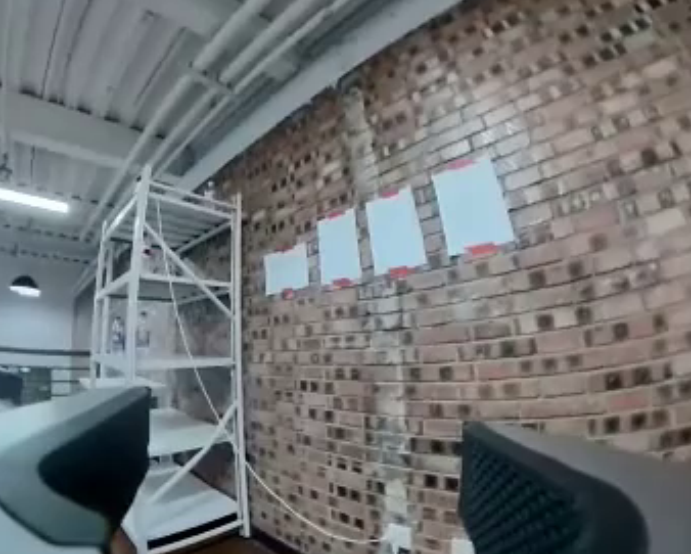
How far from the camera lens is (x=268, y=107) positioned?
1719 millimetres

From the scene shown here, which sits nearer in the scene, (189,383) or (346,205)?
(346,205)

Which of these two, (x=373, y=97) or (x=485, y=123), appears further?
(x=373, y=97)

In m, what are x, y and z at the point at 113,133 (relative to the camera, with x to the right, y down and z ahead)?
(-1.907, -1.180, 1.953)

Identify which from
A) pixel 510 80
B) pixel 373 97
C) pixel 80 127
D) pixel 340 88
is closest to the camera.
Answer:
pixel 510 80

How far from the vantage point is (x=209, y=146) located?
219.6cm

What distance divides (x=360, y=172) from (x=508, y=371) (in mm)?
904

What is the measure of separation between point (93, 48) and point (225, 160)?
1.224 metres

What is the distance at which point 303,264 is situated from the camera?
1394mm

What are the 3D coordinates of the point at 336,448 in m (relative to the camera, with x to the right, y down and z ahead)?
(-0.022, 0.691, 1.175)

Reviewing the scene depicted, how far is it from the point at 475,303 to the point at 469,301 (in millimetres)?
20

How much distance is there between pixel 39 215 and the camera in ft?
9.466

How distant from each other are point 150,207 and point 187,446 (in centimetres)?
125.9

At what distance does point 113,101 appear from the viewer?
176.8 cm

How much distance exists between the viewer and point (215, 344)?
177.8 centimetres

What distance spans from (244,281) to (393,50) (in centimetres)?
139.9

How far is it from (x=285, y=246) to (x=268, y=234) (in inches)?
6.37

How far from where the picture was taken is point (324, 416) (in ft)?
4.040

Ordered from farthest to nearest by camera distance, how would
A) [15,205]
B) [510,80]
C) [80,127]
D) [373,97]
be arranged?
[15,205] > [80,127] > [373,97] > [510,80]

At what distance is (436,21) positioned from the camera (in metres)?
1.062

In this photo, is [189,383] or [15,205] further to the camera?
[15,205]

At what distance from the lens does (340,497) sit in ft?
3.699

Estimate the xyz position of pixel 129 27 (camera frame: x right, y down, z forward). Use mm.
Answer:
(-1267, -1518, 1236)
